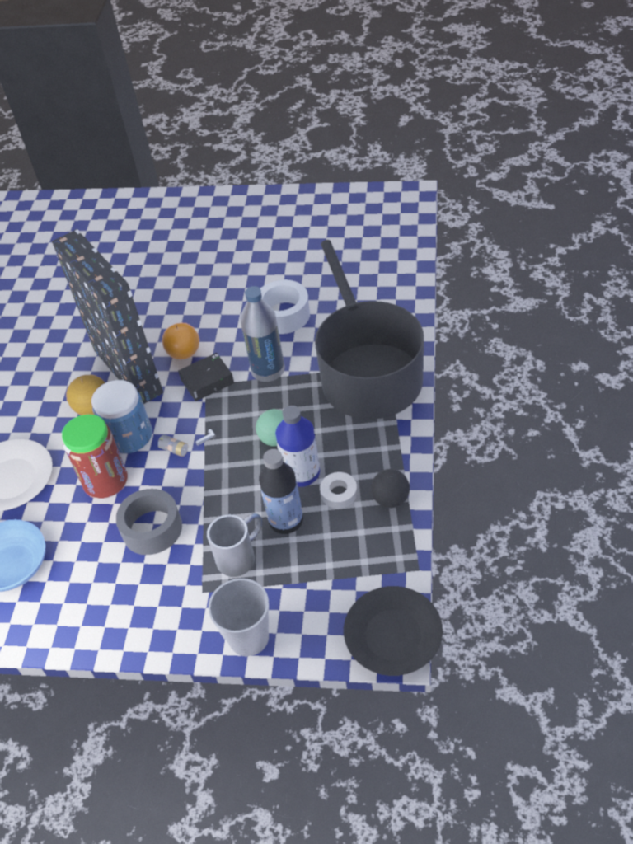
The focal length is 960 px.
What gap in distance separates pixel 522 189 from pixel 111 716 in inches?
82.68

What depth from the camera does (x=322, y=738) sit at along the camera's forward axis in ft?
6.693

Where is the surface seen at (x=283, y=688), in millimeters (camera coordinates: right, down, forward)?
(-72, 590, 2120)

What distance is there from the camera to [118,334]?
171.0 cm

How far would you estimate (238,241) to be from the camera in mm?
2148

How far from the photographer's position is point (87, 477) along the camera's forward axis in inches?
65.58

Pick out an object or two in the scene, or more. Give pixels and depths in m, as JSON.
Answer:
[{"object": "bottle", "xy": [298, 446], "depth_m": 1.608}]

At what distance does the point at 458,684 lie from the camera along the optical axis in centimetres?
208.8

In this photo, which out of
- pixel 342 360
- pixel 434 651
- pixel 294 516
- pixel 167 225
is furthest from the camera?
pixel 167 225

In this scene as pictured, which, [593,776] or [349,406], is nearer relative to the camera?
[349,406]

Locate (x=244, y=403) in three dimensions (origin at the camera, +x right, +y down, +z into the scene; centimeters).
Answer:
(-13.8, -3.5, 183.4)

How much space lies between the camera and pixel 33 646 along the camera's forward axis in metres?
1.541

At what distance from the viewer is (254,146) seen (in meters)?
3.473

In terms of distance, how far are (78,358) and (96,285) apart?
33.7 centimetres

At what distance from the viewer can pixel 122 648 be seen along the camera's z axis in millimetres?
1524

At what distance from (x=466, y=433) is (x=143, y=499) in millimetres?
1118

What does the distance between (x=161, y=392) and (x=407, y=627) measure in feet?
2.269

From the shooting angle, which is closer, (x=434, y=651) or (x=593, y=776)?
(x=434, y=651)
